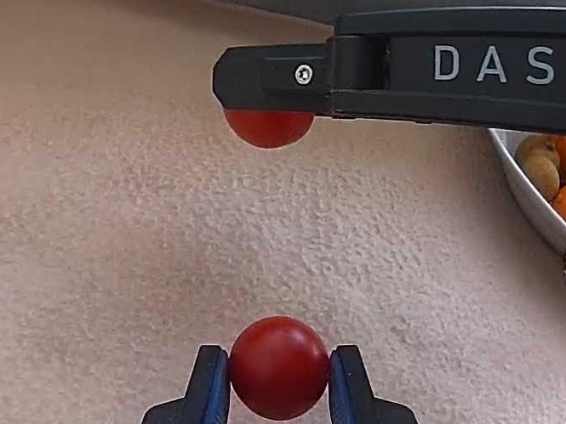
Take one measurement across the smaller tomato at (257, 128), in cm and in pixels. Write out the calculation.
Actual size ≈ 2.5 cm
Edges: (230, 127), (307, 131)
Apparent size = √((307 - 230)² + (131 - 127)²) = 77 px
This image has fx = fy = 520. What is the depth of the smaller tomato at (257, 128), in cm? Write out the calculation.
Depth = focal length × actual size / apparent size = 520 × 2.5 / 77 = 16.9 cm
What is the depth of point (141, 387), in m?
0.141
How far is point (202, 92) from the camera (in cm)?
24.0
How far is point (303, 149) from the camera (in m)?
0.238
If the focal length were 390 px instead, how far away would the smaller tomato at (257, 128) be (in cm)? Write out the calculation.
Depth = focal length × actual size / apparent size = 390 × 2.5 / 77 = 12.7 cm
